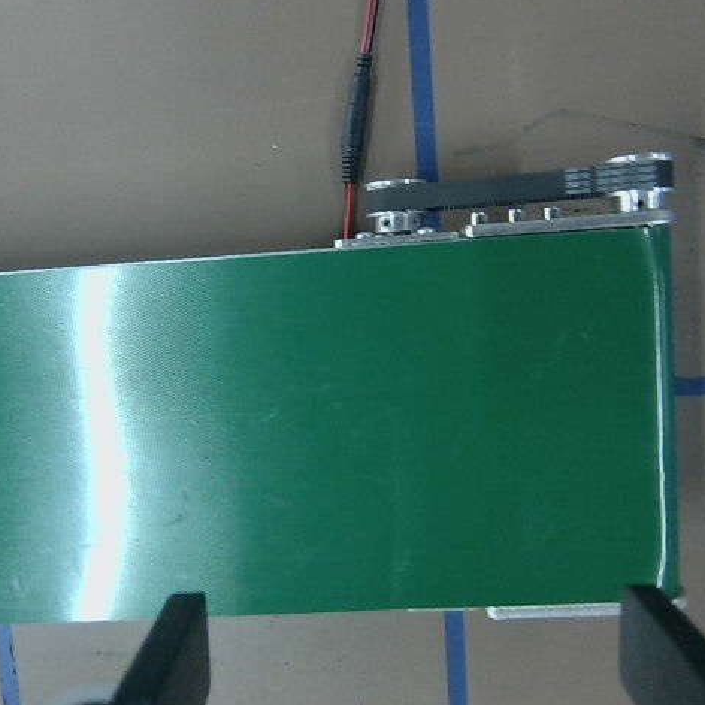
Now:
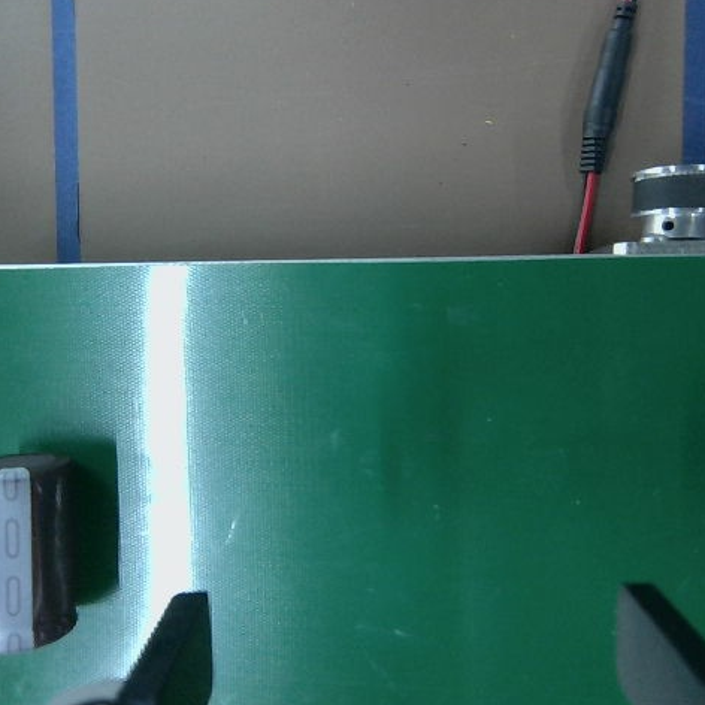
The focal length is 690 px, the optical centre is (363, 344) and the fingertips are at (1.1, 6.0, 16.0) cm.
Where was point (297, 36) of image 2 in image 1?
[123, 82]
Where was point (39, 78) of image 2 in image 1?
out of view
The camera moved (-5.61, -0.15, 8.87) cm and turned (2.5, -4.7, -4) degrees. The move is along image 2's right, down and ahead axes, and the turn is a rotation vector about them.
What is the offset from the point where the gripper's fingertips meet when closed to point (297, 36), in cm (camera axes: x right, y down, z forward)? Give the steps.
In image 1: (123, 82)
Lens distortion: small
Corrected for the turn = (123, 82) rotated by (-2.5, 4.7, 4) degrees = (205, 108)
Disparity in x = 205 - 297 = -92 px
Pixels from centre = 205 - 363 = -158 px
Depth = (focal length * move right - pixels from centre * move ahead) / disparity = (690 * (-5.61) - (-158) * 8.87) / (-92) = (-3870.9 - (-1401.46)) / (-92) = -2469.44 / (-92) = 26.8 cm
Right of the camera = (x - centre x) * depth / focal length = (297 - 363) * 26.8 / 690 = -2.6 cm
Down from the camera = (y - centre y) * depth / focal length = (36 - 344) * 26.8 / 690 = -12.0 cm
Offset = (right, down, depth) - fingertips = (-2.6, -12.0, 26.8) - (1.1, 6.0, 16.0) = (-3.7, -18.0, 10.8) cm
Between the fingers? no
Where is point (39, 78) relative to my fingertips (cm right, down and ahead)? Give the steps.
In image 1: out of view, so can't triangulate
Estimated depth ~ 28.2 cm
Right of the camera = (x - centre x) * depth / focal length = (39 - 363) * 28.2 / 690 = -13.2 cm
Down from the camera = (y - centre y) * depth / focal length = (78 - 344) * 28.2 / 690 = -10.9 cm
Offset = (right, down, depth) - fingertips = (-13.2, -10.9, 28.2) - (1.1, 6.0, 16.0) = (-14.3, -16.9, 12.2) cm
Between the fingers? no
